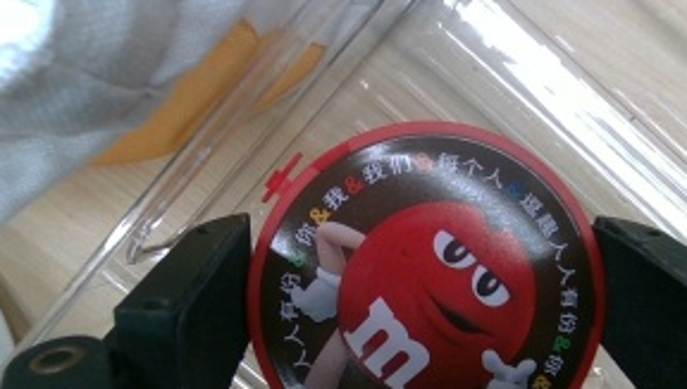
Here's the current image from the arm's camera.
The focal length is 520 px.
- the round red-rimmed candy tub at pixel (423, 292) camera distance: 74 mm
- camera range to point (161, 227): 171 mm
- depth at point (425, 354): 74 mm
- point (676, 175) depth from viewpoint: 167 mm
- far object point (132, 39) vs point (91, 199): point (91, 199)
- nearer of point (657, 175) and point (332, 192): point (332, 192)
